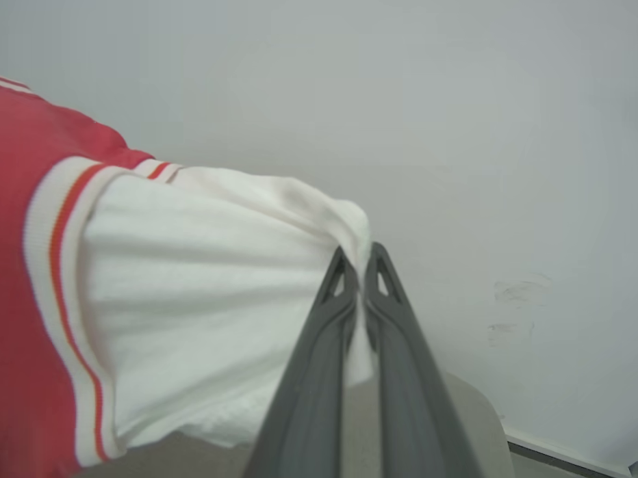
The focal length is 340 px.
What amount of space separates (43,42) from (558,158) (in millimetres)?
899

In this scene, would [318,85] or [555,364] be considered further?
[555,364]

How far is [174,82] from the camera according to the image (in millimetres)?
585

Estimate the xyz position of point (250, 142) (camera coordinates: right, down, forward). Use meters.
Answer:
(-0.118, -0.169, 0.595)

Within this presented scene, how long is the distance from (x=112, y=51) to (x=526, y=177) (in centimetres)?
71.8

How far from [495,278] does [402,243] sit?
18.4 centimetres

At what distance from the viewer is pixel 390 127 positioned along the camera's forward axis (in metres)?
0.513

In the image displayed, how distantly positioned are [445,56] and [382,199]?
23.7 centimetres

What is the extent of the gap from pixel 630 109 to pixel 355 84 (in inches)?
15.32

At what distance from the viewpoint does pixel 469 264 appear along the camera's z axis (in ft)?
1.917

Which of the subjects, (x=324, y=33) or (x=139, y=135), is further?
(x=139, y=135)

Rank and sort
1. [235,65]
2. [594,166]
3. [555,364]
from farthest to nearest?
1. [555,364]
2. [235,65]
3. [594,166]

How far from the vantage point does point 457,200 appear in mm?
536

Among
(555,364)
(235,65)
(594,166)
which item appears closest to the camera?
(594,166)

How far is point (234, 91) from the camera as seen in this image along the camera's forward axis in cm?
56.1

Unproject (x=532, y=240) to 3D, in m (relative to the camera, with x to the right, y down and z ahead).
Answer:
(0.360, 0.002, 0.529)

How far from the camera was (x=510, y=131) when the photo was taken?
0.463 meters

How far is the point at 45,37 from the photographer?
24.26 inches

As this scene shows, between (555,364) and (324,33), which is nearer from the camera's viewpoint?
(324,33)

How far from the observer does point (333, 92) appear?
515 millimetres

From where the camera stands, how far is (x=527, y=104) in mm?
440

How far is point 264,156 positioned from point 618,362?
0.791 metres

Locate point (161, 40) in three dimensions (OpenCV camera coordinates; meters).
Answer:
(-0.255, -0.323, 0.557)
